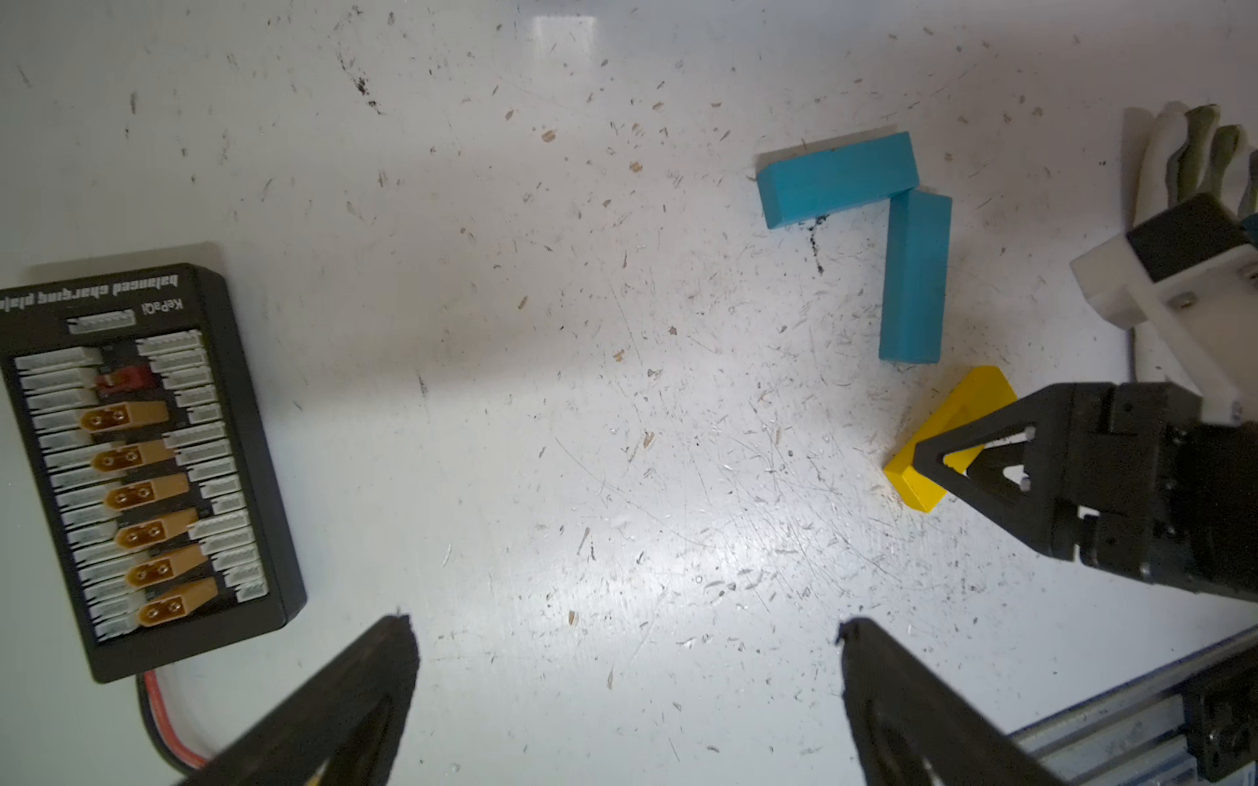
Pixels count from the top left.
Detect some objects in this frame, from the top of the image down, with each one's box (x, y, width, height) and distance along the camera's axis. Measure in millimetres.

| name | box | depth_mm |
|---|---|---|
| blue rectangular block | [757, 132, 162, 97] | 235 |
| blue rectangular block | [879, 190, 73, 174] | 251 |
| black charging board | [0, 264, 306, 419] | 173 |

